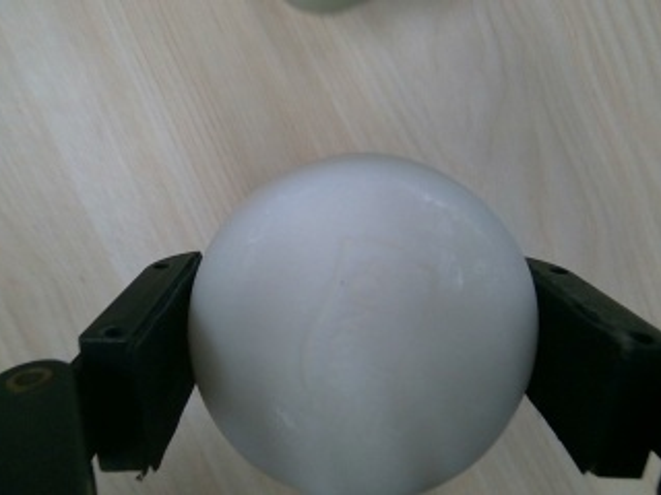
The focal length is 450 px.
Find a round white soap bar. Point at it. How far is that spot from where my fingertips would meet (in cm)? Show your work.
Where the fingertips would meet: at (342, 281), depth ≈ 11.2 cm
Round white soap bar: at (364, 310), depth ≈ 7.1 cm
Forward = object depth - fingertip depth = 7.1 - 11.2 = -4.1 cm
Right of the fingertips ≈ 0.0 cm
Down from the fingertips ≈ 0.2 cm
Total distance = sqrt(forward^2 + right^2 + down^2) = sqrt((-4.1)^2 + 0.0^2 + 0.2^2) = 4.1 cm
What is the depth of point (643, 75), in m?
0.15
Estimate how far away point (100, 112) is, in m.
0.15
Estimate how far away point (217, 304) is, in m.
0.08
